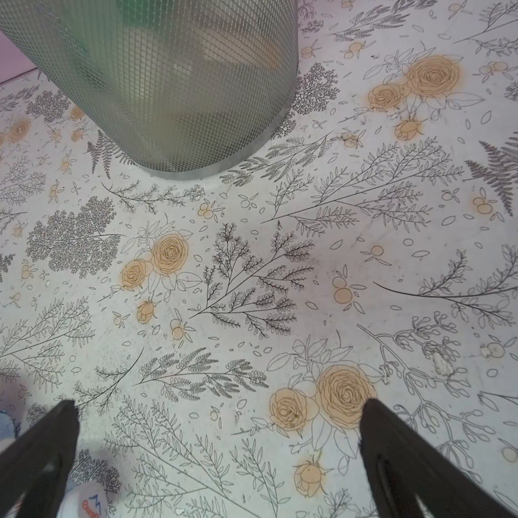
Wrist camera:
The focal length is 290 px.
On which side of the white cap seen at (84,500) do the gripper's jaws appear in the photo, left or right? right
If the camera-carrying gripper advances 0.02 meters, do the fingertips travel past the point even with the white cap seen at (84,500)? No.
